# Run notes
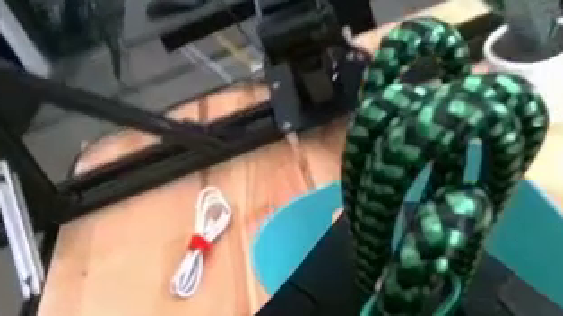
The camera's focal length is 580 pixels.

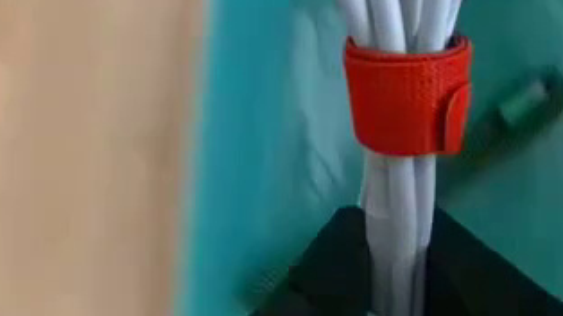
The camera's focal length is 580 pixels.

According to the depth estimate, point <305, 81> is 273 mm from the camera.
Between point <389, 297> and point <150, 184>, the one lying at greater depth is point <150, 184>.
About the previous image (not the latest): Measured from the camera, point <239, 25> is 938 mm away.
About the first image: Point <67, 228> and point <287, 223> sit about 407 mm from each other.
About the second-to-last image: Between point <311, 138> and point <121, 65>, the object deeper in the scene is point <121, 65>.
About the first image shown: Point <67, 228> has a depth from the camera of 730 mm.
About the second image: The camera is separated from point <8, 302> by 285 mm.
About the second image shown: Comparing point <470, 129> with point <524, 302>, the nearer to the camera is point <524, 302>.
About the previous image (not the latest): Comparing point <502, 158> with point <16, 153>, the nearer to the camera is point <502, 158>.
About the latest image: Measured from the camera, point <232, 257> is 270 mm away.
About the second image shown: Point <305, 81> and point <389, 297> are 190 mm apart.
